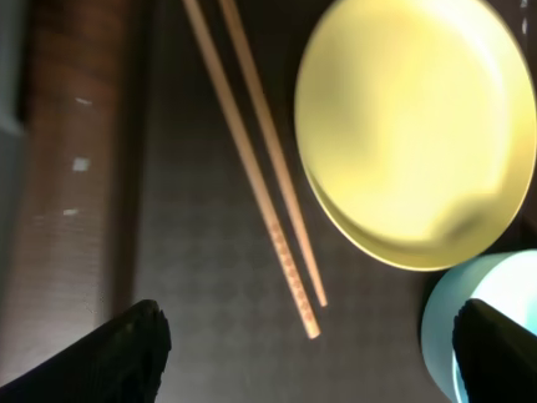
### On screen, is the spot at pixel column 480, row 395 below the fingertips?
Yes

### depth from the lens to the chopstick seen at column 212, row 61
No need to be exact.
22 cm

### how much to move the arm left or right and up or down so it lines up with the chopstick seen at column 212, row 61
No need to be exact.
Left 5 cm, then up 3 cm

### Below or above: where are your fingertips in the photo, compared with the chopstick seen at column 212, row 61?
Below

